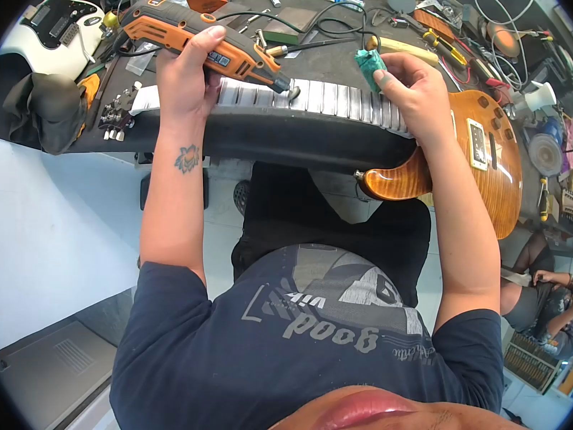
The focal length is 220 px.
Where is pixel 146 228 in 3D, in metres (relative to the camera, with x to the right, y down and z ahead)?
(-0.199, 0.019, 0.267)

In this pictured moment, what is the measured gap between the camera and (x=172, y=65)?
167mm

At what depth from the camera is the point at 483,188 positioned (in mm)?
272

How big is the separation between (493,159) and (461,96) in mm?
137

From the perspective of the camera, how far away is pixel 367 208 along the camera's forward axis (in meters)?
1.07

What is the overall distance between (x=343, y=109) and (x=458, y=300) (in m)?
0.33

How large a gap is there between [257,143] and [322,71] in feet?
0.58

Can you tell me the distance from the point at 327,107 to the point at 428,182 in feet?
0.62

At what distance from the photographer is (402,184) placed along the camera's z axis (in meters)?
0.28

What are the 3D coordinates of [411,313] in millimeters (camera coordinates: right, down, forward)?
(177, 142, 254)

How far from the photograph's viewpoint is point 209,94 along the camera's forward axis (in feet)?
0.75

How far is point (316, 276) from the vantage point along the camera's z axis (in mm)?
329

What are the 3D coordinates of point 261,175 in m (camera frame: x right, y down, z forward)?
(-0.068, -0.105, 0.582)

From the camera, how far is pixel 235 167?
1.06 meters

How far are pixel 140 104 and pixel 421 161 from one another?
1.450 ft

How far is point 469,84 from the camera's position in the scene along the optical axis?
318 mm

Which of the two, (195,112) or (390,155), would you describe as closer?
(195,112)

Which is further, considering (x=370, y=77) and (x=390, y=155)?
(x=390, y=155)

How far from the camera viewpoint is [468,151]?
10.62 inches

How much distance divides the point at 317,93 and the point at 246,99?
95mm
